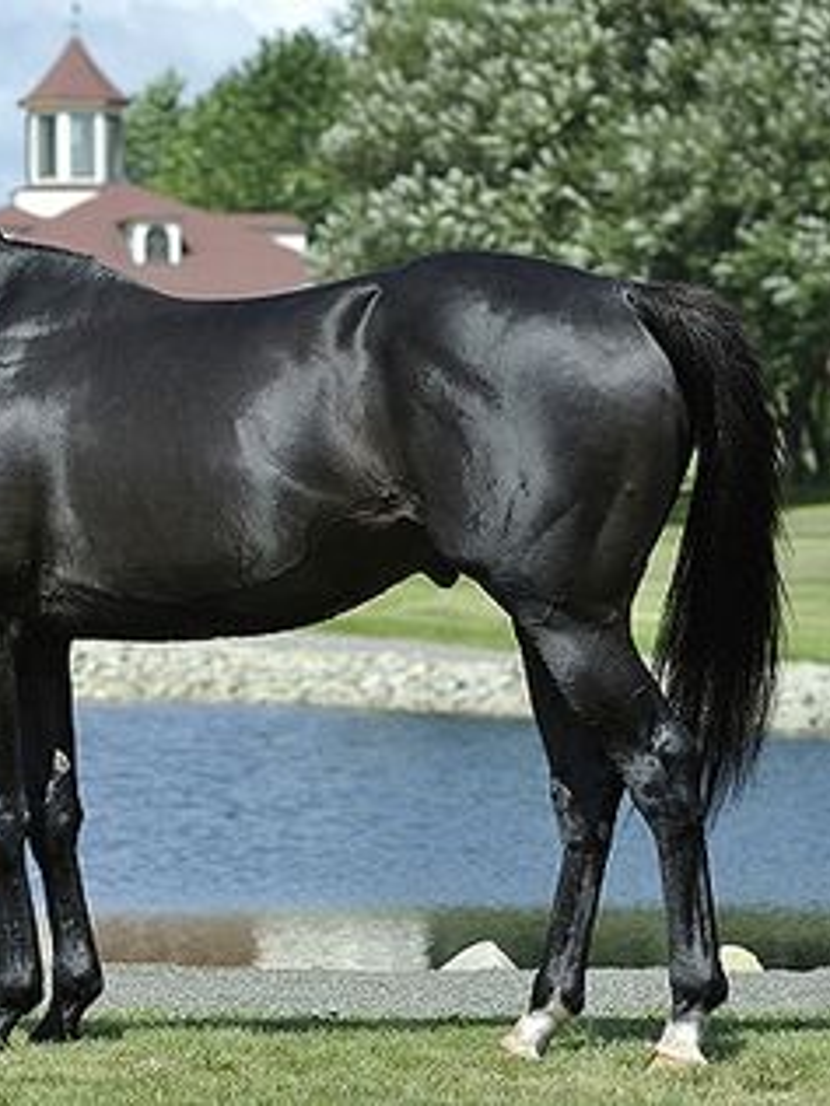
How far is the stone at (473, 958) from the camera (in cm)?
1490.6
